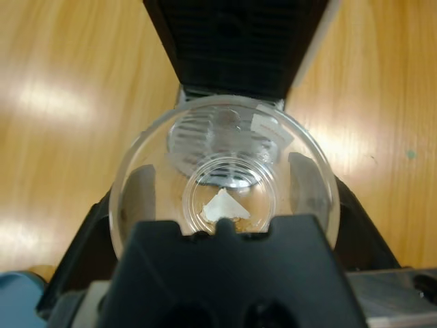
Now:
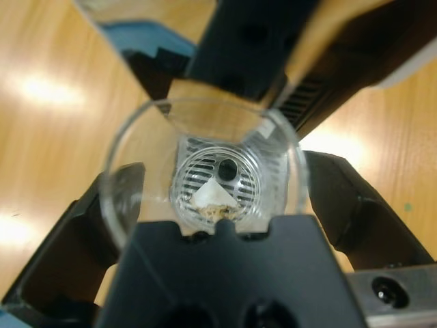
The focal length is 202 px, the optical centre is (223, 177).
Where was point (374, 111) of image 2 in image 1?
[370, 64]
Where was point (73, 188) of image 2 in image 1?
[78, 154]
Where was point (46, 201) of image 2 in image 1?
[52, 167]
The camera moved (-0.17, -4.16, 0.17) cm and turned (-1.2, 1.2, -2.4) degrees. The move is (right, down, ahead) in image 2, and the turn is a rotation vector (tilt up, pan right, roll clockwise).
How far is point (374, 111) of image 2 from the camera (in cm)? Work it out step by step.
Match in image 1: (370, 64)
Lens distortion: small
Without the rotation = (370, 64) rotated by (1.2, -1.2, 2.4) degrees = (370, 66)
Parallax in y = 66 - 111 = -45 px
Pixels from centre = 66 - 177 = -111 px
Depth = (focal length × move down - pixels from centre × move ahead) / parallax = (202 × (-4.16) - (-111) × 0.17) / (-45) = (-840.32 - (-18.87)) / (-45) = -821.45 / (-45) = 18.3 cm
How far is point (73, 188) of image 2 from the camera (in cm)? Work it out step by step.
Match in image 1: (78, 154)
Lens distortion: small
Without the rotation = (78, 154) rotated by (1.2, -1.2, 2.4) degrees = (72, 143)
Parallax in y = 143 - 188 = -45 px
Pixels from centre = 143 - 177 = -34 px
Depth = (focal length × move down - pixels from centre × move ahead) / parallax = (202 × (-4.16) - (-34) × 0.17) / (-45) = (-840.32 - (-5.78)) / (-45) = -834.54 / (-45) = 18.5 cm
